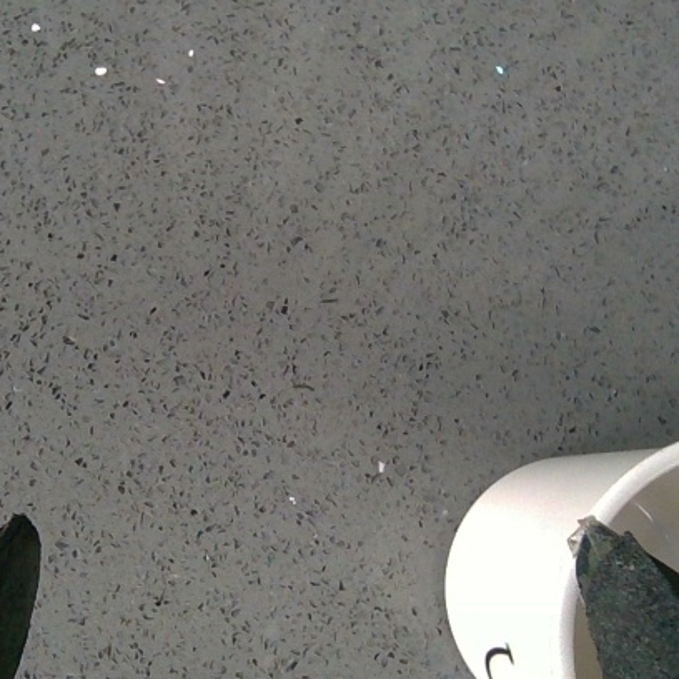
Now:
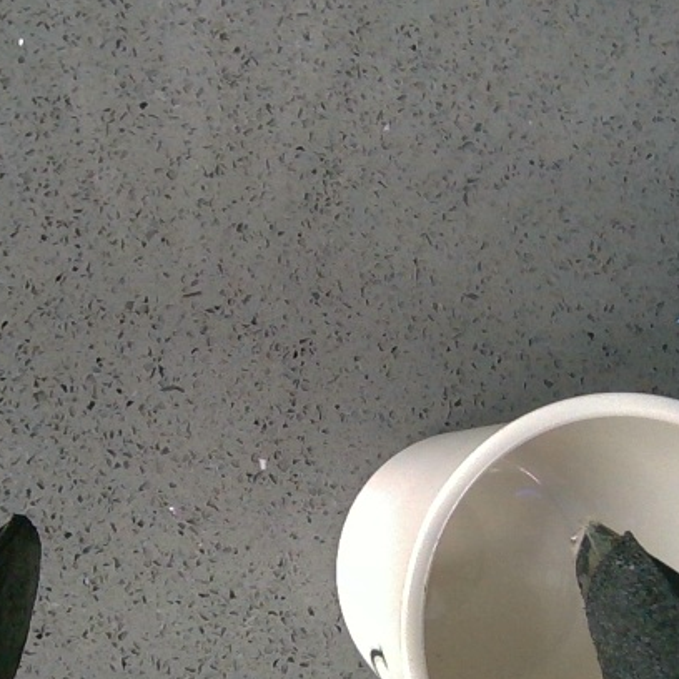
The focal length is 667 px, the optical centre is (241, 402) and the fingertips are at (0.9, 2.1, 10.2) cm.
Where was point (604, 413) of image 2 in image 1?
out of view
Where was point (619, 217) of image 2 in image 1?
out of view
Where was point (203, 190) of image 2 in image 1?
[348, 205]
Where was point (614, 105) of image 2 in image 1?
out of view
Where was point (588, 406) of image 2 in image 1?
out of view
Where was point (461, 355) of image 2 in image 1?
[579, 384]
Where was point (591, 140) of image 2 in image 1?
out of view
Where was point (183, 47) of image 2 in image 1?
[340, 70]
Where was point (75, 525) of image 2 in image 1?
[201, 503]
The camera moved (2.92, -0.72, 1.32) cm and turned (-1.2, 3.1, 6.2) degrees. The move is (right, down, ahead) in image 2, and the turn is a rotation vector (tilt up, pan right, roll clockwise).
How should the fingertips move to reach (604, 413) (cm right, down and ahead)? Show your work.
In image 1: out of view, so can't triangulate
Estimated depth ≈ 12.6 cm
Right of the camera = (x - centre x) · depth / focal length = (604 - 241) · 12.6 / 667 = 6.9 cm
Down from the camera = (y - centre y) · depth / focal length = (413 - 402) · 12.6 / 667 = 0.2 cm
Offset = (right, down, depth) - fingertips = (6.9, 0.2, 12.6) - (0.9, 2.1, 10.2) = (6.0, -1.9, 2.4) cm
Between the fingers? no
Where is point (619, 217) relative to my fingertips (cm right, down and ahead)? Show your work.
In image 1: out of view, so can't triangulate
Estimated depth ≈ 22.8 cm
Right of the camera ≈ 13.1 cm
Down from the camera ≈ -6.4 cm
Offset = (right, down, depth) - fingertips = (13.1, -6.4, 22.8) - (0.9, 2.1, 10.2) = (12.2, -8.5, 12.6) cm
Between the fingers? no
